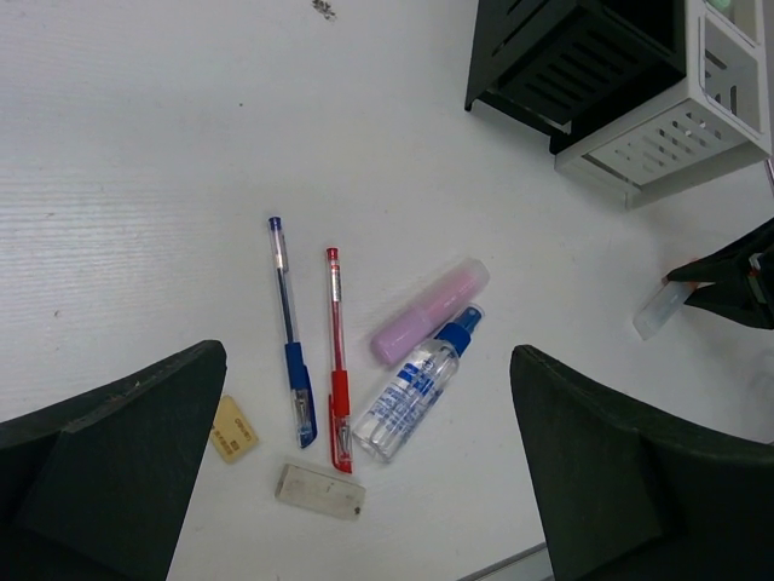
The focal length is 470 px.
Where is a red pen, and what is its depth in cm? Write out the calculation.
Location: (340, 384)
Endpoints: (330, 248), (342, 471)
Span in pixels = sqrt((342 - 330)**2 + (471 - 248)**2) = 223 px
Actual span ~ 14.5 cm
Depth = focal length * actual span / span in pixels = 470 * 14.5 / 223 = 30.6 cm
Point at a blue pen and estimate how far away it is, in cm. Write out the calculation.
Location: (294, 357)
Endpoints: (272, 217), (309, 443)
Span in pixels = sqrt((309 - 272)**2 + (443 - 217)**2) = 229 px
Actual span ~ 14.5 cm
Depth = focal length * actual span / span in pixels = 470 * 14.5 / 229 = 29.8 cm
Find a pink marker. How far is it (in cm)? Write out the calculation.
Location: (444, 299)
Endpoints: (418, 297), (440, 323)
Span in pixels = sqrt((440 - 418)**2 + (323 - 297)**2) = 34 px
Actual span ~ 2.5 cm
Depth = focal length * actual span / span in pixels = 470 * 2.5 / 34 = 34.6 cm
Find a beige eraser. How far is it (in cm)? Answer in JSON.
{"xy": [232, 435], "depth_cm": 26.7}
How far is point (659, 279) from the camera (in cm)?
47.9
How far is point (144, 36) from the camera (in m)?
0.300
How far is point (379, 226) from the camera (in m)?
0.347
